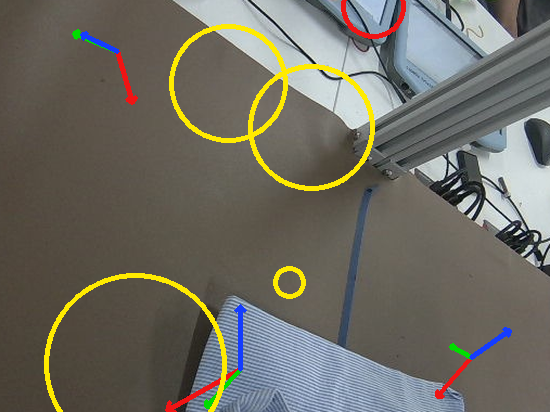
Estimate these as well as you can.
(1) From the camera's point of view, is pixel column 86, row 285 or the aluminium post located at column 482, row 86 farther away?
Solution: The aluminium post located at column 482, row 86.
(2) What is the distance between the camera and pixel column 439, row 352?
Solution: 53 cm.
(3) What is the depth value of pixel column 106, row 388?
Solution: 33 cm.
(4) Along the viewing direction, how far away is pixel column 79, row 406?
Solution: 31 cm.
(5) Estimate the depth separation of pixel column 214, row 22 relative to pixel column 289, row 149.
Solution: 14 cm.
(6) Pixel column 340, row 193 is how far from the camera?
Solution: 51 cm.
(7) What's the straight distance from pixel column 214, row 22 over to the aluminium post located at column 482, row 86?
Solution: 35 cm.
